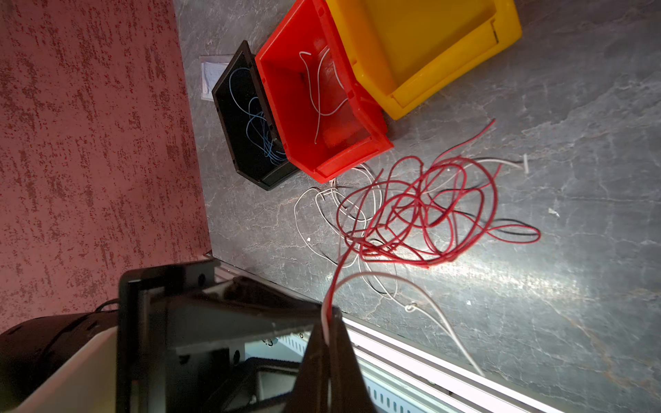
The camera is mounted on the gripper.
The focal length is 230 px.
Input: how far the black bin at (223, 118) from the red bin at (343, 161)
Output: Approx. 9.2 in
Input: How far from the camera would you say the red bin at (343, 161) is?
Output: Approx. 12.0 in
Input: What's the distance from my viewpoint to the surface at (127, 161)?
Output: Approx. 23.3 in
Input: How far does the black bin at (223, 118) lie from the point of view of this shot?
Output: Approx. 15.7 in
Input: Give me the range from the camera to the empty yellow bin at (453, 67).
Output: Approx. 8.5 in
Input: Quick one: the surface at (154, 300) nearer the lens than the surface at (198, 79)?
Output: Yep
